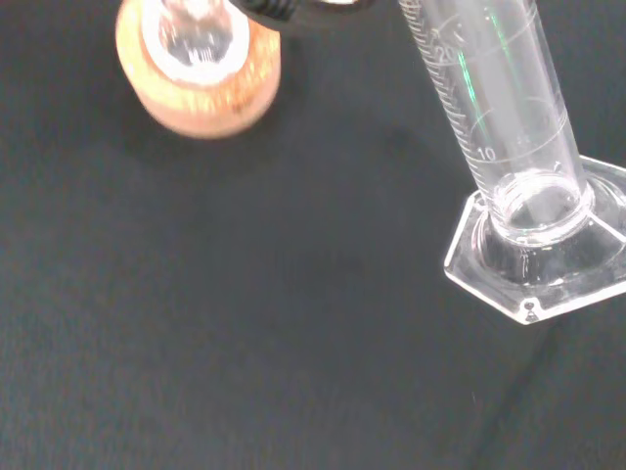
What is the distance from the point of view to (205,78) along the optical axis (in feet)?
0.939

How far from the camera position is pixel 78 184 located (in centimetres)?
30.5

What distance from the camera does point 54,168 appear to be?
12.06 inches

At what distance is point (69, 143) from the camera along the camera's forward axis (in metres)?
0.310

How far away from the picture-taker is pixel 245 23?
0.291 meters

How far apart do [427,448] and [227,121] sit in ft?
0.619

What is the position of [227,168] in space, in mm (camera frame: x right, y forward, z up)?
(-46, 312, 35)

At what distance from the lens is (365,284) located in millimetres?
304

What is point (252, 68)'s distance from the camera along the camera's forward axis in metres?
0.293

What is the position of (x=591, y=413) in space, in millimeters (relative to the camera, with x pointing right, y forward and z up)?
(136, 298, -88)

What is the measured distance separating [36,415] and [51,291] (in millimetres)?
58

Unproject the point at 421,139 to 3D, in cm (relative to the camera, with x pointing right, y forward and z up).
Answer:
(5.7, 32.3, 5.2)

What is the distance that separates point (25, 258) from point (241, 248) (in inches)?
4.12

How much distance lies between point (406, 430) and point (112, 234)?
0.174m

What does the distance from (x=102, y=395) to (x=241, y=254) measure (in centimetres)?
9.3

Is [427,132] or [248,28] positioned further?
[427,132]

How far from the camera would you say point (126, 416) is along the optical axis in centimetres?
28.4

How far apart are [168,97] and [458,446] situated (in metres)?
0.218

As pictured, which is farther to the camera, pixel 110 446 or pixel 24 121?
pixel 24 121

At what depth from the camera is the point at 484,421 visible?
0.294m

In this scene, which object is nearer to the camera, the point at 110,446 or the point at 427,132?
the point at 110,446
